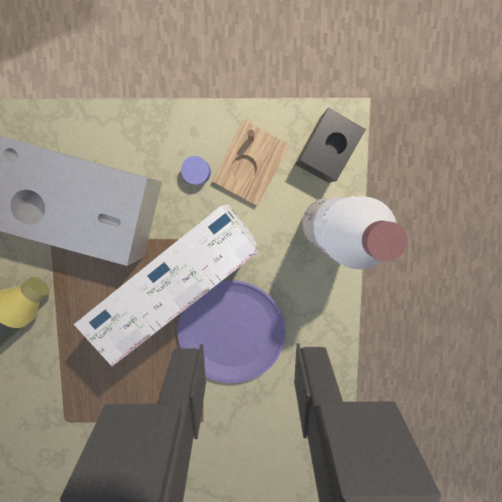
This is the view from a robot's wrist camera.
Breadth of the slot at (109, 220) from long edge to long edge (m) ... 0.01 m
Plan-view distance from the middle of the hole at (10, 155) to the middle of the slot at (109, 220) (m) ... 0.13 m
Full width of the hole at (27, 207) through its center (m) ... 0.04 m
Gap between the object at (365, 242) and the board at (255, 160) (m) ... 0.06 m
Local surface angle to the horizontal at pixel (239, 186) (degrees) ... 0 degrees
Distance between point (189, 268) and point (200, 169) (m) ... 0.14 m
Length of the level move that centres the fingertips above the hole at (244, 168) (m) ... 0.09 m
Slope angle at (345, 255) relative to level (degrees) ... 63 degrees
